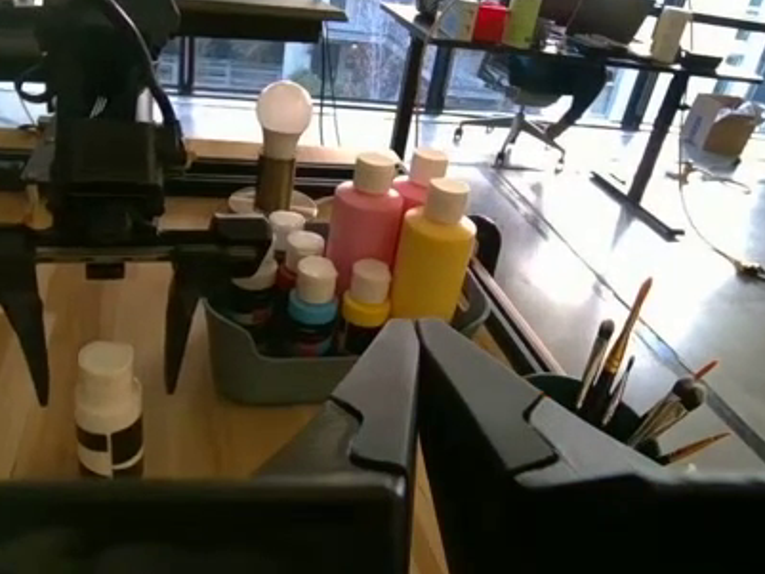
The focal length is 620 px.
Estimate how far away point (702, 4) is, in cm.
411.2
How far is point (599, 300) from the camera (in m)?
2.351
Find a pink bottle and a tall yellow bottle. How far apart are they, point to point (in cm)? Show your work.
Pink bottle: at (367, 205), depth ≈ 42.9 cm
Tall yellow bottle: at (439, 231), depth ≈ 40.9 cm
Offset in the image plane ≈ 5.1 cm
Depth offset = 42.9 - 40.9 = 2.0 cm
Straight-line distance = sqrt(offset in the image plane^2 + depth offset^2) = sqrt(5.1^2 + 2.0^2) = 5.5 cm
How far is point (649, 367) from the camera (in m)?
2.019
